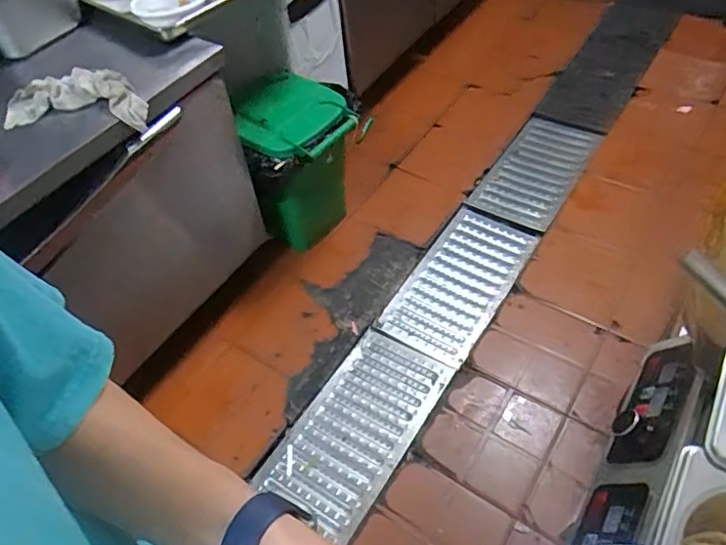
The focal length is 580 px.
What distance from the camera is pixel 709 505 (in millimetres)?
438

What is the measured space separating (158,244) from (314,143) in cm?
70.6

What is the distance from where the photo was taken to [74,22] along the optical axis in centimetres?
139.2

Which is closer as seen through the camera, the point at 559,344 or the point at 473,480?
the point at 473,480

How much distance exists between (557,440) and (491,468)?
191 millimetres

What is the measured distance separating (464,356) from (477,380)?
102 mm

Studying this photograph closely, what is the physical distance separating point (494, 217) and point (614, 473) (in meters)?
1.63

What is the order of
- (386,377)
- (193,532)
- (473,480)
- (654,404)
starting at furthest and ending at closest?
1. (386,377)
2. (473,480)
3. (654,404)
4. (193,532)

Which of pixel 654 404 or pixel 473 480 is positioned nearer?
pixel 654 404

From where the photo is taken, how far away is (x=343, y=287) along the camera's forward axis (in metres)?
1.96

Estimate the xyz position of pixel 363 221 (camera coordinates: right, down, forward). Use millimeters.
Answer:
(0, -197, 2207)

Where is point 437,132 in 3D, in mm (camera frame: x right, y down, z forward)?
(338, -639, 2612)

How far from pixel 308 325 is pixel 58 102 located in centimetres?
93.1

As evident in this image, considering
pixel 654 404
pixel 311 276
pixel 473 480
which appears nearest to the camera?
pixel 654 404

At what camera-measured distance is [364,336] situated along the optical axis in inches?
70.82

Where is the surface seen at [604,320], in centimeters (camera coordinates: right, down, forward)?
(75.4, 15.1, 181.2)

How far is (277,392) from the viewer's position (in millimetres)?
1685

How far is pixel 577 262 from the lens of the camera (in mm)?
1998

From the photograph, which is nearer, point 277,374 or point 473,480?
point 473,480

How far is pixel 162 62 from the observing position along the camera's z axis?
133.6 cm

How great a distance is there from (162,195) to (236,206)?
289 mm

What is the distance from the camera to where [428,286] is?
194.3 cm

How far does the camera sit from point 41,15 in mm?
1363
